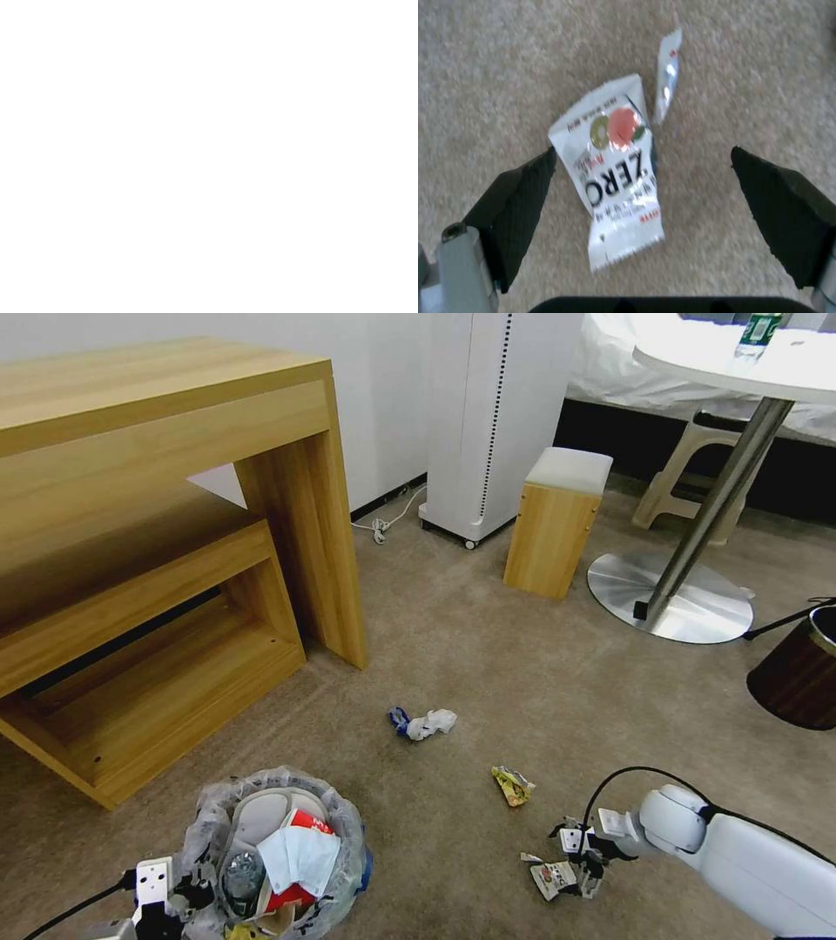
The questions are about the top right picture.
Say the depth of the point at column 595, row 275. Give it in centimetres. Estimated at 15.6 centimetres.
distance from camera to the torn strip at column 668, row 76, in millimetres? It's roughly 138 millimetres from the lens.
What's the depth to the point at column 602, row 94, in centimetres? About 14.1 centimetres from the camera.
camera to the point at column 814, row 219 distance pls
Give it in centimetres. Depth: 7.2 centimetres.
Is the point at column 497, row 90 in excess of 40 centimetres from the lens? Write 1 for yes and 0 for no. 0
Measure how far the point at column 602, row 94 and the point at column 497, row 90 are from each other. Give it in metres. It comes to 0.079 metres.
